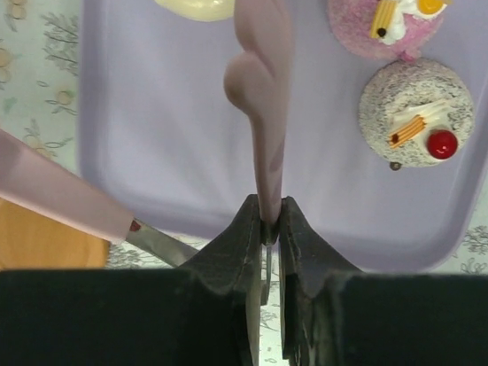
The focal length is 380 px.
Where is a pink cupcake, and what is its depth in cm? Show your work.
Location: (388, 0)
Edges: (329, 0), (450, 0)
Size in the image = 450 - 329 = 121 px
Actual size ≈ 5.3 cm
Distance from the camera = focal length · actual size / size in the image = 380 · 5.3 / 121 = 16.6 cm
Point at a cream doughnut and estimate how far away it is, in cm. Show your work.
Location: (414, 102)
Edges: (358, 119), (473, 107)
Size in the image = √((473 - 358)² + (119 - 107)²) = 116 px
Actual size ≈ 5.3 cm
Distance from the camera = focal length · actual size / size in the image = 380 · 5.3 / 116 = 17.4 cm
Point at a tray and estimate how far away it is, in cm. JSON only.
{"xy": [164, 149], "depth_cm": 22.3}
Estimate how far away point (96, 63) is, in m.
0.210
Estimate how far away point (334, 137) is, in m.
0.211
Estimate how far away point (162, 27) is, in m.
0.203
